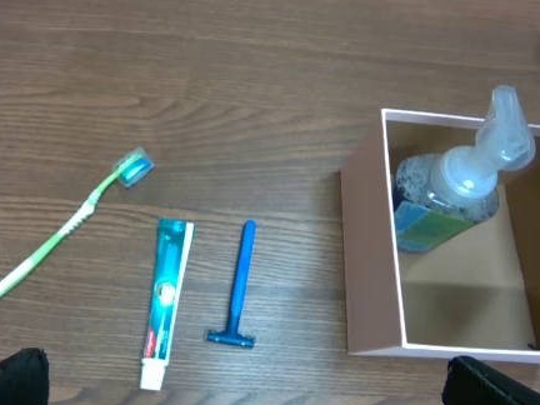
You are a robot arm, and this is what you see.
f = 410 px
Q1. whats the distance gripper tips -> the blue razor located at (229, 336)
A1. 253 millimeters

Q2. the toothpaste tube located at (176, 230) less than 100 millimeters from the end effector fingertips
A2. No

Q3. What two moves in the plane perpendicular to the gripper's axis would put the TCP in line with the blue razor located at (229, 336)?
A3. 16 millimeters to the left, then 161 millimeters down

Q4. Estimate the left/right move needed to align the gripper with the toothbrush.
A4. 107 millimeters to the left

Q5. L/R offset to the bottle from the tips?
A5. 142 millimeters to the right

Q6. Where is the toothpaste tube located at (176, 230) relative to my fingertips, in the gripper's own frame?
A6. 66 millimeters to the left, then 95 millimeters down, then 260 millimeters forward

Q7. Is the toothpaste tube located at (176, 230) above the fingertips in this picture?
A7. Yes

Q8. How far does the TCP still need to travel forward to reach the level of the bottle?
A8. 205 millimeters

